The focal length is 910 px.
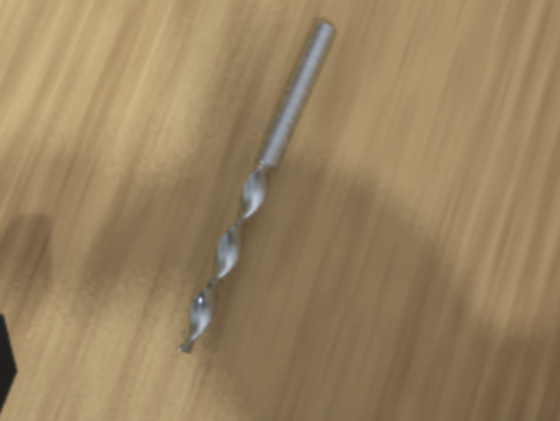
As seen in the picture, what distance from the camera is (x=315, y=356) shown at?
163 mm

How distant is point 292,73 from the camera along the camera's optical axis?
0.561 feet

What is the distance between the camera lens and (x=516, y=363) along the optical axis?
0.526ft

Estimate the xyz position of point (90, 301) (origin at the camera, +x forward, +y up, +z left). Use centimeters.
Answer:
(16.8, -1.6, 3.4)

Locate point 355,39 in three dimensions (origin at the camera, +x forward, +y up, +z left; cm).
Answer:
(17.1, 3.2, -1.4)

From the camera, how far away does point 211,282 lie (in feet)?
0.532

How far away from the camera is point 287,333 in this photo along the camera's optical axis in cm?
16.4

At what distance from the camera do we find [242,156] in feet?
0.556

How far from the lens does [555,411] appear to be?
0.520 feet

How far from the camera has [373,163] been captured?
0.549ft

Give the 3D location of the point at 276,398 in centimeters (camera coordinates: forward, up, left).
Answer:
(16.3, -3.3, 0.1)

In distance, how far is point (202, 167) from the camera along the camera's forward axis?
0.557 ft
